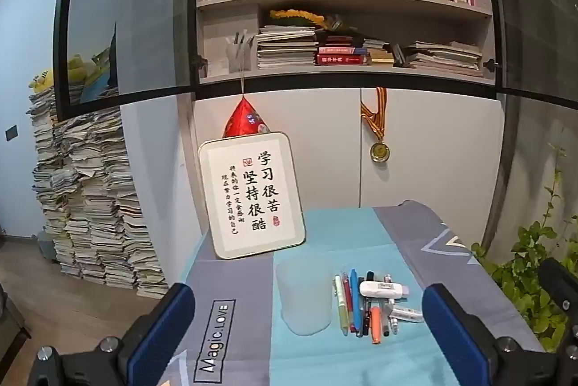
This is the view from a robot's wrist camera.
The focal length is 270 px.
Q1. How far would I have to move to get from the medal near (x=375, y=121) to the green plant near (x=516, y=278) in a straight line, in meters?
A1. around 0.603 meters

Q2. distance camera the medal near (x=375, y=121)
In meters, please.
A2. around 0.778 meters

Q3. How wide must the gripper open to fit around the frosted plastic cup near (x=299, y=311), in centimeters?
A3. around 6.8 centimeters

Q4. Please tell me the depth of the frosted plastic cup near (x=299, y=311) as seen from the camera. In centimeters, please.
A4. around 33.6 centimeters

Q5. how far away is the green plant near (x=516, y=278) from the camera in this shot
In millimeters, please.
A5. around 543 millimeters

